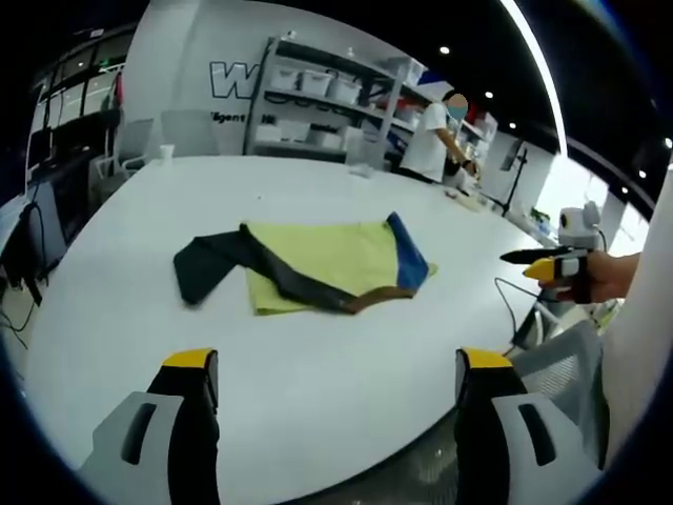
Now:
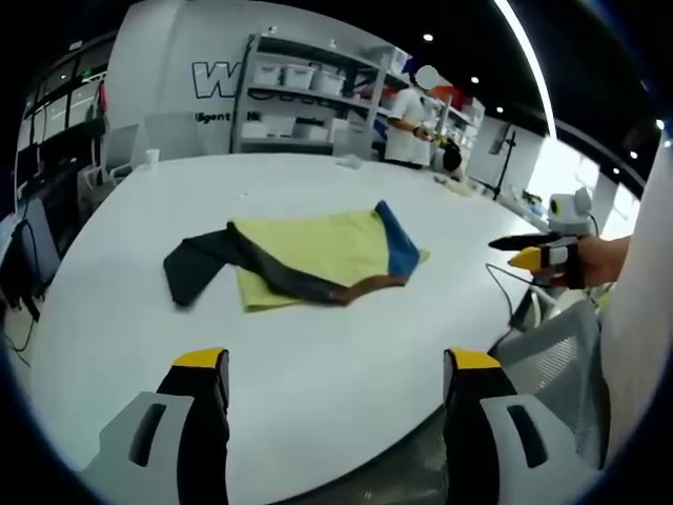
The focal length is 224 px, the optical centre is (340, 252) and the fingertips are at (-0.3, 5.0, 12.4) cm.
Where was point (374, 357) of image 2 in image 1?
[380, 366]
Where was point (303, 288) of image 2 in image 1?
[312, 295]
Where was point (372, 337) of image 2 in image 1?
[379, 346]
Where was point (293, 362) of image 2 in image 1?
[300, 367]
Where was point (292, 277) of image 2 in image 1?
[302, 283]
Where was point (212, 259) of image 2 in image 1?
[223, 259]
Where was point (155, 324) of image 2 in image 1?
[160, 322]
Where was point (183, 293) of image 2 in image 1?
[192, 291]
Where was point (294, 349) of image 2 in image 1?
[301, 355]
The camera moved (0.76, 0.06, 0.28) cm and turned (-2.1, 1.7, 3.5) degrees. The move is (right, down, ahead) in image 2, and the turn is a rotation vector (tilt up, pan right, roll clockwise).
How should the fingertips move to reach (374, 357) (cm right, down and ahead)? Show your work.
In image 1: (380, 366)
Lens distortion: small
Without the rotation = (380, 366) rotated by (2.1, -1.7, -3.5) degrees = (379, 353)
Shift in x = 379 − 374 = 5 px, too small to triangulate
Depth ≈ 23.4 cm
Right of the camera ≈ 3.9 cm
Down from the camera ≈ 12.0 cm
From the fingertips = (right, down, depth) − fingertips = (3.9, 12.0, 23.4) − (-0.3, 5.0, 12.4) = (4.2, 7.0, 11.0) cm
If I closed now, would that point be between the fingertips? no
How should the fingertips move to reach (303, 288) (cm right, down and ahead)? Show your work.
In image 1: (312, 295)
Lens distortion: small
Without the rotation = (312, 295) rotated by (2.1, -1.7, -3.5) degrees = (308, 289)
Shift in x = 308 − 303 = 5 px, too small to triangulate
Depth ≈ 29.4 cm
Right of the camera ≈ -5.0 cm
Down from the camera ≈ 4.9 cm
From the fingertips = (right, down, depth) − fingertips = (-5.0, 4.9, 29.4) − (-0.3, 5.0, 12.4) = (-4.7, -0.1, 17.0) cm
If I closed now, would that point be between the fingertips? no
